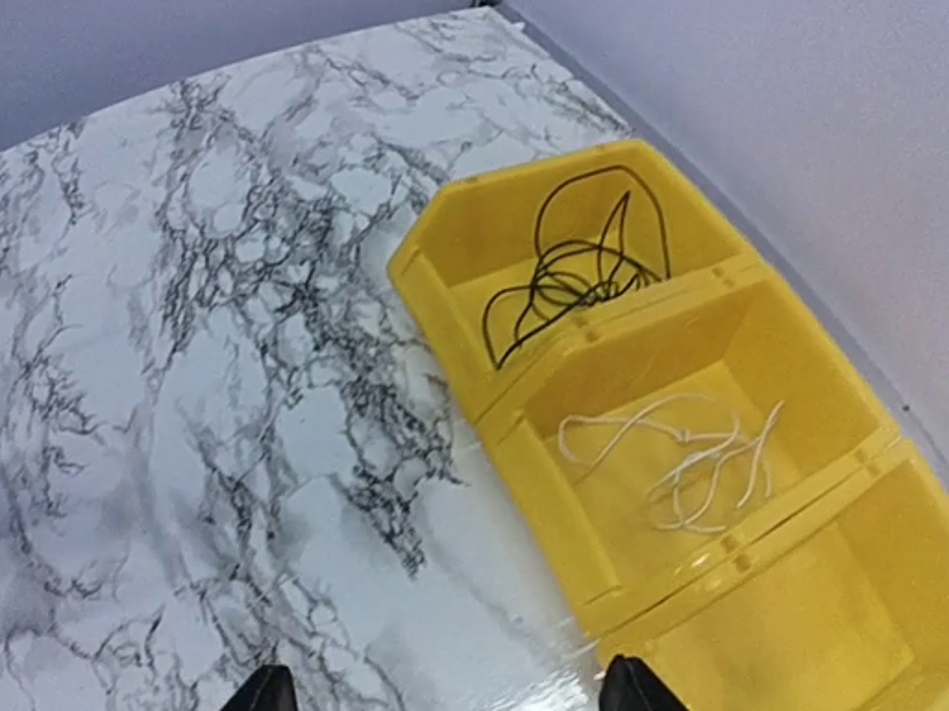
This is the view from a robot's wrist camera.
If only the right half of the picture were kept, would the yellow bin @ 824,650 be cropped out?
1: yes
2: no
2: no
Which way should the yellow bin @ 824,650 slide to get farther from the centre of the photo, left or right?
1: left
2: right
2: right
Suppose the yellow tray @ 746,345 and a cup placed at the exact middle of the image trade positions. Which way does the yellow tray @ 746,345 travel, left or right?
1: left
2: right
1: left
